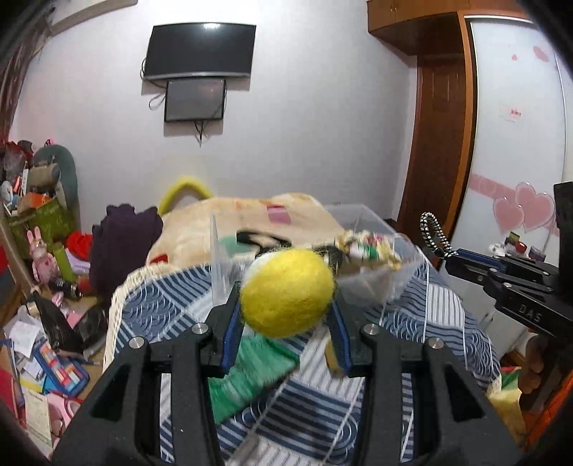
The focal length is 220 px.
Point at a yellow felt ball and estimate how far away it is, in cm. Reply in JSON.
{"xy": [287, 288], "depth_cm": 9.4}
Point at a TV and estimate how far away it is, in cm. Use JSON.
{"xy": [227, 55], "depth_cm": 107.2}
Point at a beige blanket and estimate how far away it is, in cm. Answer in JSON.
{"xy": [186, 237], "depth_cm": 61.8}
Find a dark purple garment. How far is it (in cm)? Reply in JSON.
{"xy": [124, 238], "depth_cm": 58.2}
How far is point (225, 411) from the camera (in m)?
0.143
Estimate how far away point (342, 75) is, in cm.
147.1
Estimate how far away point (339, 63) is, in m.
1.410
